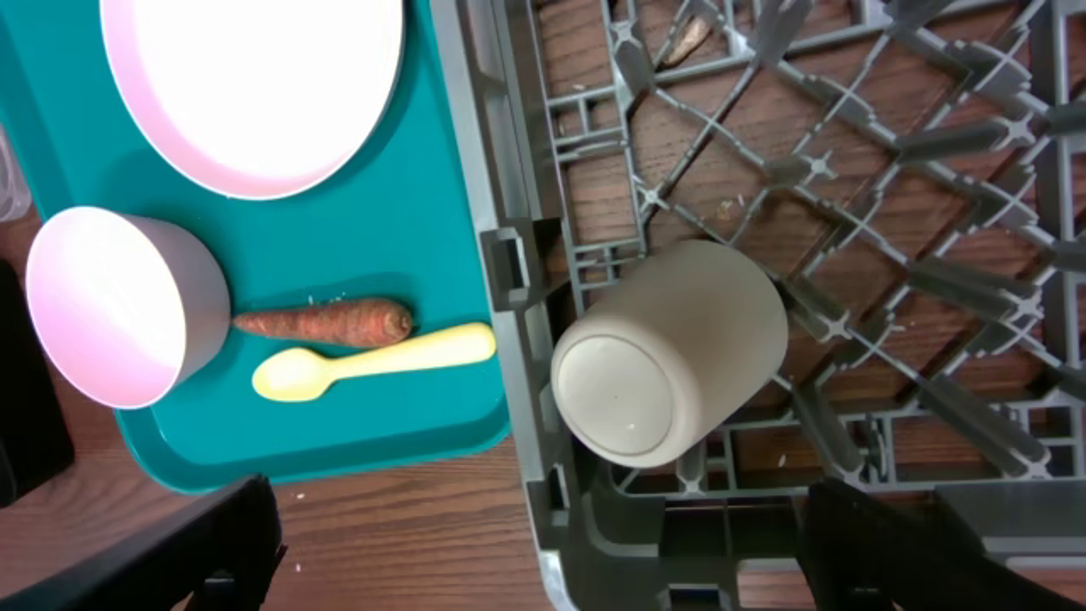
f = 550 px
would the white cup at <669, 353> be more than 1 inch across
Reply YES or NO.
YES.
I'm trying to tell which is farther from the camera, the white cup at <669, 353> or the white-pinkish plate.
The farther one is the white-pinkish plate.
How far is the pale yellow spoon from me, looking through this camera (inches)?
It's roughly 13.0 inches from the lens.
